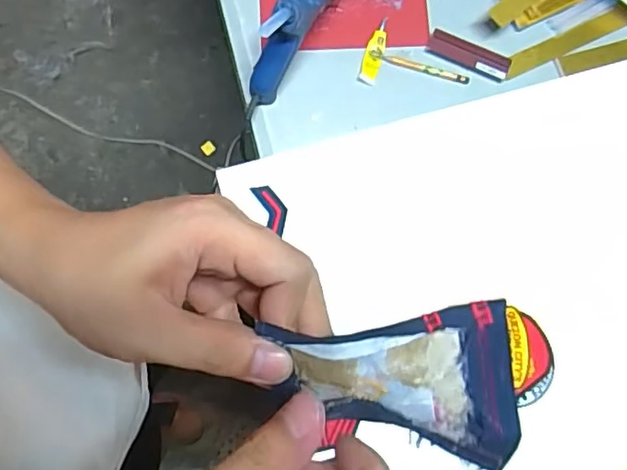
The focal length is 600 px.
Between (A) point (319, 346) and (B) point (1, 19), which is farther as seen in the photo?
(B) point (1, 19)

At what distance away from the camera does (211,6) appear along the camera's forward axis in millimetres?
1381

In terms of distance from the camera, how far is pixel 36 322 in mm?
384

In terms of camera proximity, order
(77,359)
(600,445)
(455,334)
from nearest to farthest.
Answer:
1. (455,334)
2. (77,359)
3. (600,445)

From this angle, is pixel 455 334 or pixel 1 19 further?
pixel 1 19

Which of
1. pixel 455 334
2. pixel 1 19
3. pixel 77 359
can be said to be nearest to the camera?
pixel 455 334

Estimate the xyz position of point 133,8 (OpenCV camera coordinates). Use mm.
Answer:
(-444, -560, 1426)

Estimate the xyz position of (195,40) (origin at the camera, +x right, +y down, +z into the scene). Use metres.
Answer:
(-0.283, -0.469, 1.396)

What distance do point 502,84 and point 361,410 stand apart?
0.529 metres

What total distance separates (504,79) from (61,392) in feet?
1.812

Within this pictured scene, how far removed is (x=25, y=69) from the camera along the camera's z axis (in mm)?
1358

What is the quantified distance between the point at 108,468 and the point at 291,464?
294 millimetres

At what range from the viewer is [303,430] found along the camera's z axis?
8.64 inches

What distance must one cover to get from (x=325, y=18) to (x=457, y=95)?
0.175 metres

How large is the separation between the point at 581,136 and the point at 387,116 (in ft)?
0.720

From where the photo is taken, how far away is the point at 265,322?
244 millimetres

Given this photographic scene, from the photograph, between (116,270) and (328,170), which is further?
(328,170)

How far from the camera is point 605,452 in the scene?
0.642m

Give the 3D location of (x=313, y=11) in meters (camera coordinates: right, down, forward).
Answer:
(0.000, -0.227, 0.591)

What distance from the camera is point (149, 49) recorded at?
54.76 inches

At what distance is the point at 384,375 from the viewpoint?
0.234m

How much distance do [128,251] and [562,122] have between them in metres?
0.582

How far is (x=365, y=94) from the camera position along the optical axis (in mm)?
675
